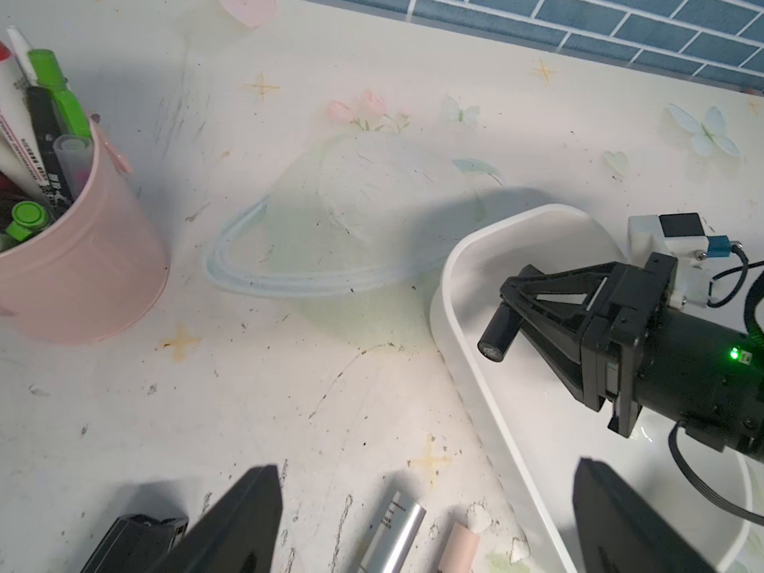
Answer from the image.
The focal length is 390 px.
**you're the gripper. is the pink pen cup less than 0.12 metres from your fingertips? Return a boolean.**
false

